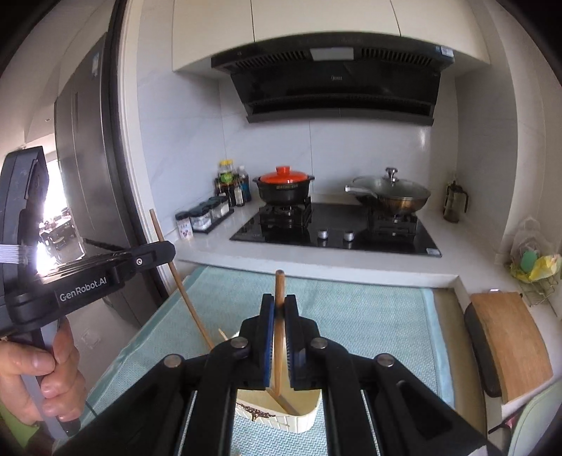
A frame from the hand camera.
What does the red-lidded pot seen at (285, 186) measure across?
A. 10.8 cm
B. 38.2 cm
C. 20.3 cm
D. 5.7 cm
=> C.
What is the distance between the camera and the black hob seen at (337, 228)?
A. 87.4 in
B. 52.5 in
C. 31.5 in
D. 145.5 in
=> C.
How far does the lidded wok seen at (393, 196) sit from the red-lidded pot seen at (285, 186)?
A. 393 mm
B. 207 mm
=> A.
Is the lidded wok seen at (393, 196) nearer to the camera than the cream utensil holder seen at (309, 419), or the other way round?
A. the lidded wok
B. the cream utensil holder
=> B.
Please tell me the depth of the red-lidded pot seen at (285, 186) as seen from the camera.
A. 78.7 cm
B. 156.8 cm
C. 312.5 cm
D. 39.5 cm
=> A.
